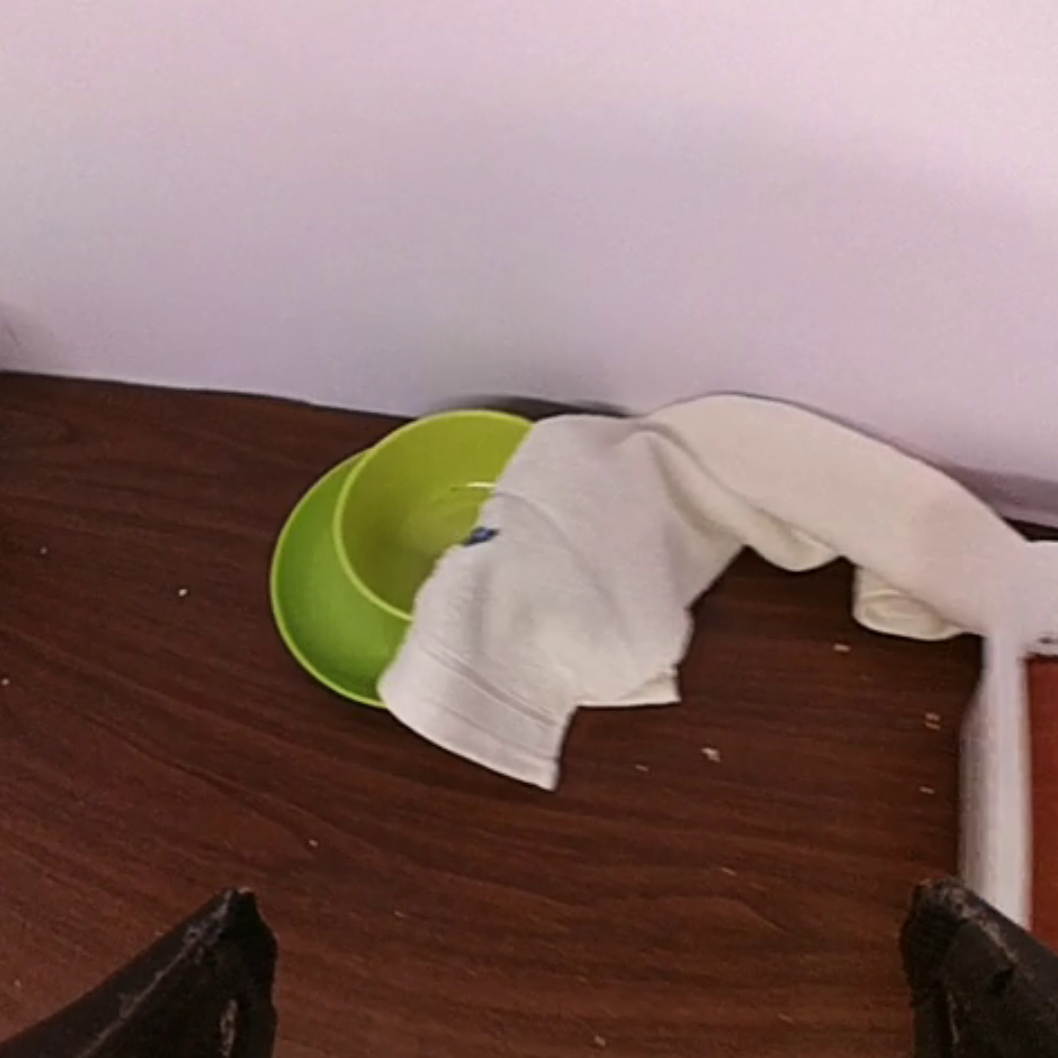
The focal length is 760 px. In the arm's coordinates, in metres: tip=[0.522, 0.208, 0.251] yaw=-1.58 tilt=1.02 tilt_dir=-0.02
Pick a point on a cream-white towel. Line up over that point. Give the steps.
Cream-white towel: at (615, 516)
Going straight down, the gripper lands at: (586, 980)
Error right in the picture ≈ 0.015 m
Error up in the picture ≈ 0.179 m
Picture right, in the arm's axes = (cos(yaw), sin(yaw)) = (cos(-1.58), sin(-1.58)) = (-0.009, -1.000)
Picture up, in the arm's axes = (-sin(yaw), cos(yaw)) = (1.000, -0.009)
Move = error right × picture right + error up × picture up = 0.015 × (-0.009, -1.000) + 0.179 × (1.000, -0.009) = (0.179, -0.017) m
Target = tip + move = (0.522, 0.208) + (0.179, -0.017) = (0.701, 0.191) m
Distance to move = √(0.179² + (-0.017)²) = 0.180 m
Already lined up (within 0.02 m)? 0.180 ≥ 0.02, so no
